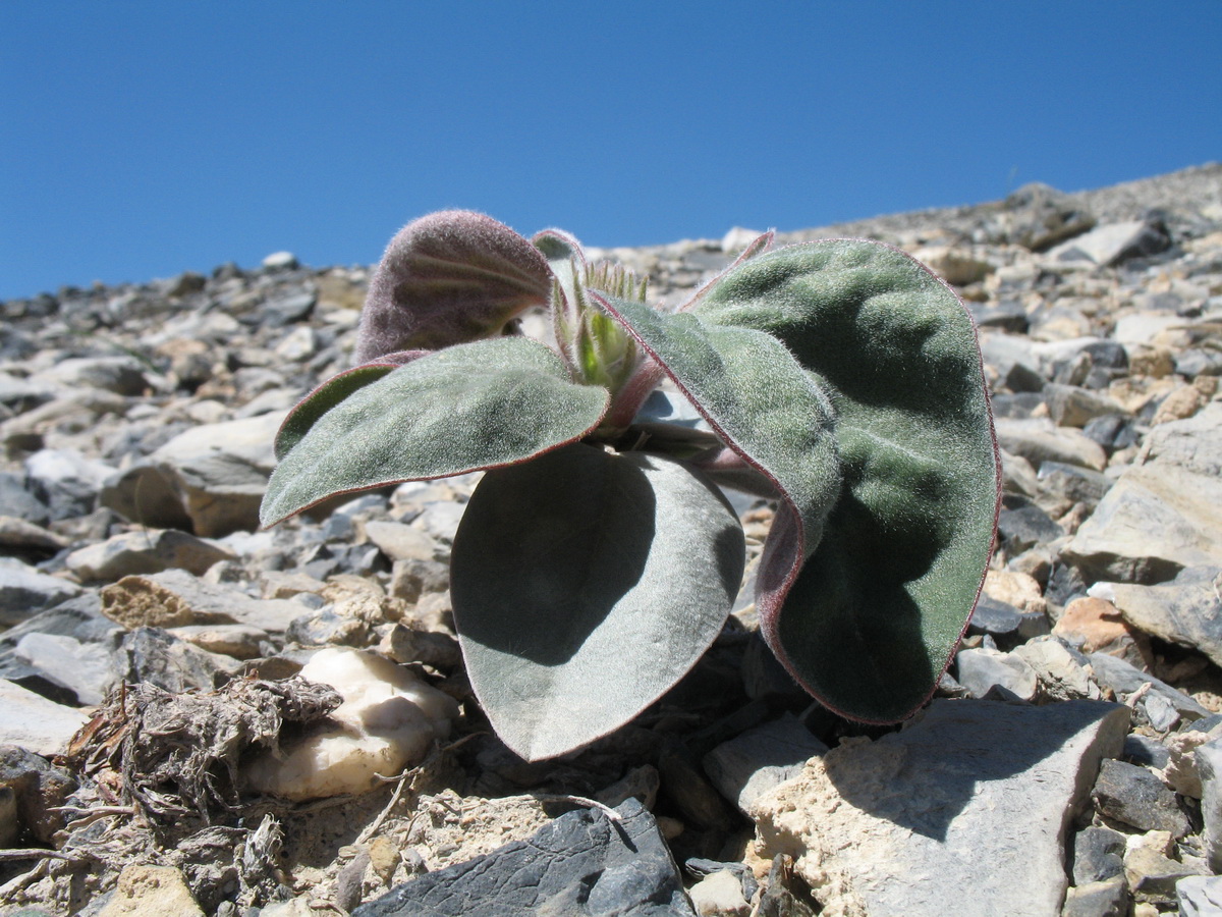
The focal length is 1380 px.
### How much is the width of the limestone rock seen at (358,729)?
2.0 centimeters or so.

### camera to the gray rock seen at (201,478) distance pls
The camera is 34.8 centimeters from the gray rock seen at (201,478).

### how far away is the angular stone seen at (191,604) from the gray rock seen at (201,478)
I get 9.6 centimeters.

